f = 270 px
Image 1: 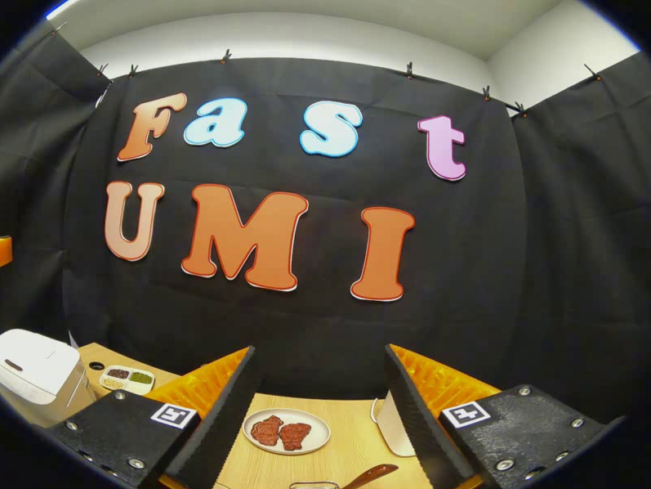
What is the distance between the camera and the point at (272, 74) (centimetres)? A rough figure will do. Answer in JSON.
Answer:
{"value_cm": 75}
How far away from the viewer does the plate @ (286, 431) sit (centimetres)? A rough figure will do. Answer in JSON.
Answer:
{"value_cm": 44}
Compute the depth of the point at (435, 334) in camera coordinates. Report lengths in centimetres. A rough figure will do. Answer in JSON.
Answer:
{"value_cm": 76}
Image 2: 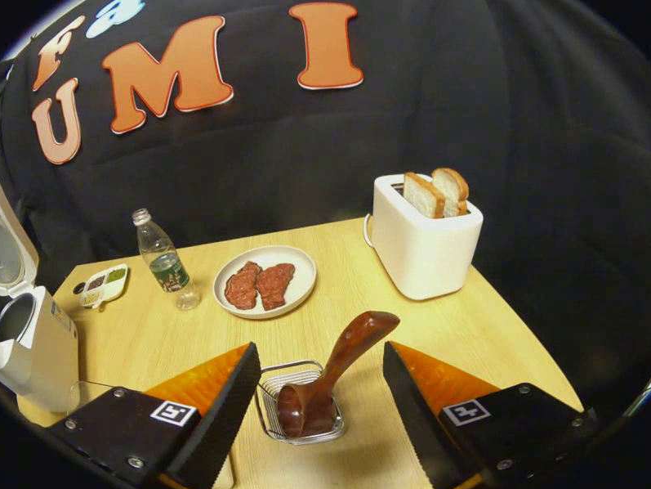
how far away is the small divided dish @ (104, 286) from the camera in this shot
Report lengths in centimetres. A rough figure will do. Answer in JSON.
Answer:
{"value_cm": 49}
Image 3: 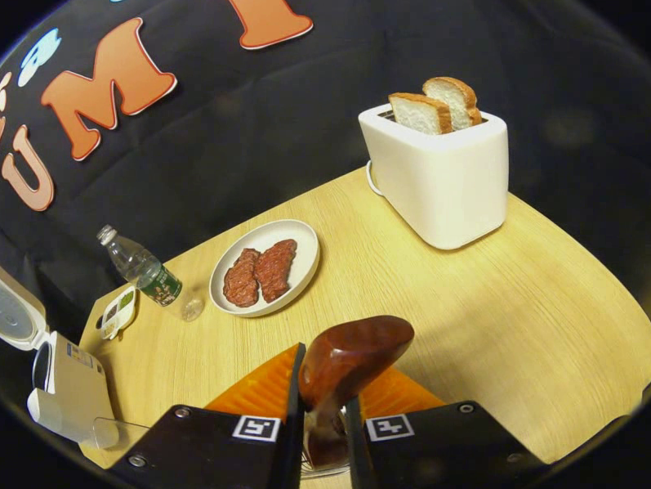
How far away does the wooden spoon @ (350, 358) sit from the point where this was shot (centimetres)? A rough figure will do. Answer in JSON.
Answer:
{"value_cm": 7}
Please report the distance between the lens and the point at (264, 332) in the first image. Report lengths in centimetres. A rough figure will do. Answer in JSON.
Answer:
{"value_cm": 72}
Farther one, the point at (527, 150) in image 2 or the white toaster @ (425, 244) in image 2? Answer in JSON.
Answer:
{"value": "point at (527, 150) in image 2"}
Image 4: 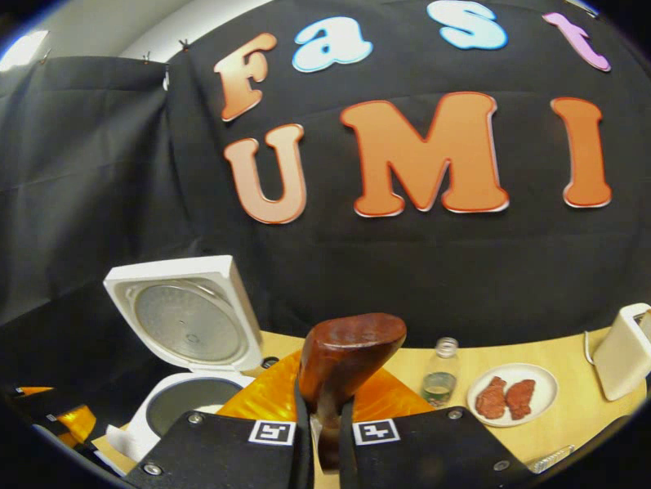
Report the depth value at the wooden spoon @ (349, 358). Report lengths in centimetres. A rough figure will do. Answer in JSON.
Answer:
{"value_cm": 7}
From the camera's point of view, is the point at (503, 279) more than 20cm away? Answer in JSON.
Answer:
{"value": true}
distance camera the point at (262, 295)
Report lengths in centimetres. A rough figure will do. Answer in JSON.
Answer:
{"value_cm": 88}
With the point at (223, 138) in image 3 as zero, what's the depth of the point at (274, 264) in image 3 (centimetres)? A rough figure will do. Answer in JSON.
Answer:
{"value_cm": -11}
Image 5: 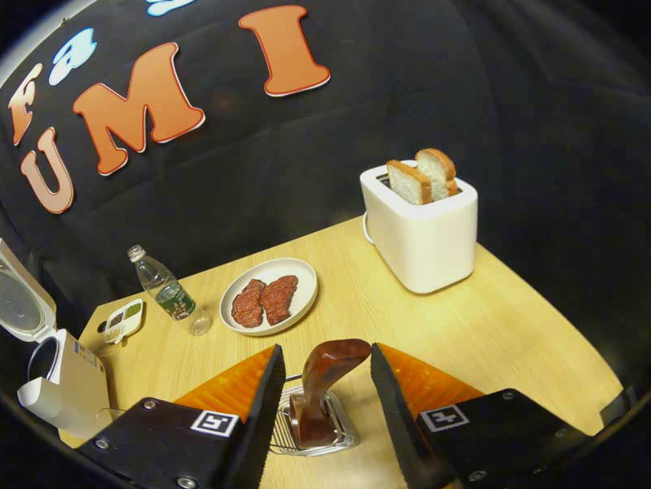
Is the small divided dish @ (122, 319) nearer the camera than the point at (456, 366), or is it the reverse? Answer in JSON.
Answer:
{"value": "point at (456, 366)"}
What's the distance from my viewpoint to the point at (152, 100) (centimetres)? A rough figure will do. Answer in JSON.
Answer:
{"value_cm": 44}
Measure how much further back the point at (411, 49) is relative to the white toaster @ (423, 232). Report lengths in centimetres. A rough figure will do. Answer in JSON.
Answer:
{"value_cm": 17}
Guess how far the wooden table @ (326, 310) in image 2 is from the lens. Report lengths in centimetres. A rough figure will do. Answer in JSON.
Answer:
{"value_cm": 42}
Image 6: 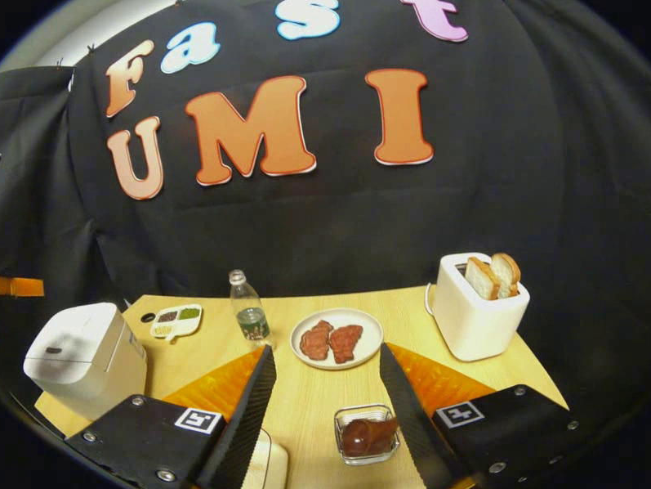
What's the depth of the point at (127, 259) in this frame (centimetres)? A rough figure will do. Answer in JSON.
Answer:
{"value_cm": 85}
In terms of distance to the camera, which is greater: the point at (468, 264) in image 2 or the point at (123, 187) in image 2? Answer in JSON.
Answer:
{"value": "point at (123, 187) in image 2"}
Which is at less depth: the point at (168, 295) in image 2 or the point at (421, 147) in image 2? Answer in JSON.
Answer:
{"value": "point at (168, 295) in image 2"}
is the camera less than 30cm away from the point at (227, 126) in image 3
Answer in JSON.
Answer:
{"value": false}
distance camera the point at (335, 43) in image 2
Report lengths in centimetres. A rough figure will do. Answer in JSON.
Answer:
{"value_cm": 45}
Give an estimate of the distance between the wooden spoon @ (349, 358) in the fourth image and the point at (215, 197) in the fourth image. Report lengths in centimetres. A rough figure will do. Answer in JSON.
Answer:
{"value_cm": 85}
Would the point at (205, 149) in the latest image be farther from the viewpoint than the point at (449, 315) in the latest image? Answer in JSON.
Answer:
{"value": true}
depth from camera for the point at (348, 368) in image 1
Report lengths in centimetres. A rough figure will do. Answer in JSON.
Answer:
{"value_cm": 73}
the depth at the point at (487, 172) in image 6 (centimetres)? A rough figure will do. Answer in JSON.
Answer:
{"value_cm": 63}
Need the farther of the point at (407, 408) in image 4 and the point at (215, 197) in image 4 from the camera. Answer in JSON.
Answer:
{"value": "point at (215, 197) in image 4"}
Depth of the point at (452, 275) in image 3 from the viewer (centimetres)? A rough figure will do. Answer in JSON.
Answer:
{"value_cm": 28}
